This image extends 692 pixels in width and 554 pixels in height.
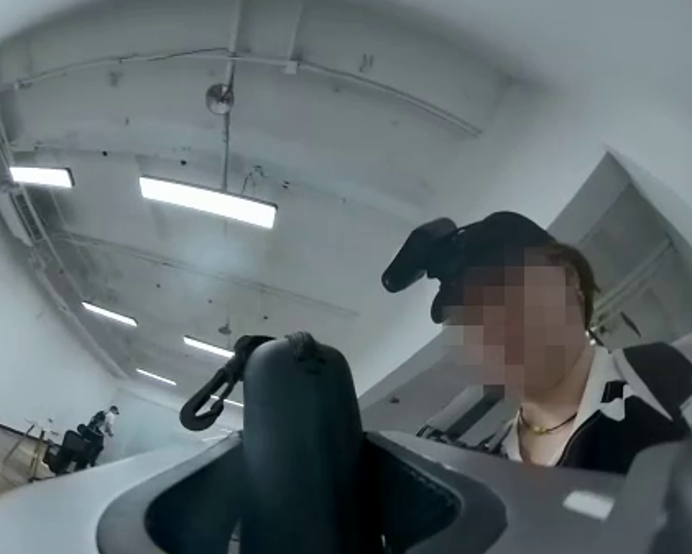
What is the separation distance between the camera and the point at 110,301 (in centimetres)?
374.9

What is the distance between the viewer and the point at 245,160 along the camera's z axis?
2015 mm

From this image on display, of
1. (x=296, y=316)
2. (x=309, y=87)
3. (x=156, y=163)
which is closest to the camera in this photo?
(x=309, y=87)

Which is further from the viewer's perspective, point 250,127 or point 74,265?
point 74,265

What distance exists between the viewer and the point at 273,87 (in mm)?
1614

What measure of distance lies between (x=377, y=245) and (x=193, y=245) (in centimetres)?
217.8

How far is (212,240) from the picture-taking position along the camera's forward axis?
2.653m

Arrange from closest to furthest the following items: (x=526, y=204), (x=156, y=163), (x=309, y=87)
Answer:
(x=526, y=204)
(x=309, y=87)
(x=156, y=163)

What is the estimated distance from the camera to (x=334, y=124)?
1799mm

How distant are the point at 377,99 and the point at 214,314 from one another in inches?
143.74

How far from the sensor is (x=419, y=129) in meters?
1.778

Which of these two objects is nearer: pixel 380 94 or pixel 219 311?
pixel 380 94

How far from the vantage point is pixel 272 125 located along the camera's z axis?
71.56 inches

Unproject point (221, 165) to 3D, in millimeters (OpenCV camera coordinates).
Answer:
(-1104, -1068, 2054)

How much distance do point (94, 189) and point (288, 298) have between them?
2.942 m

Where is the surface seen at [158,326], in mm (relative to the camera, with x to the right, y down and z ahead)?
(-3835, 922, 4152)

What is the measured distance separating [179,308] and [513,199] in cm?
452.6

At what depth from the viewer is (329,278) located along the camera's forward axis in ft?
9.540

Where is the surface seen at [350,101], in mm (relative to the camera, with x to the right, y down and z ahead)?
(70, -1286, 1680)

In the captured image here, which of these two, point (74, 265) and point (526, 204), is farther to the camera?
point (74, 265)

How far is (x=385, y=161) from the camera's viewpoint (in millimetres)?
1979

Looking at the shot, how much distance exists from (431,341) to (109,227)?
13.450 ft

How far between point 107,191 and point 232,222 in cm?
174.0
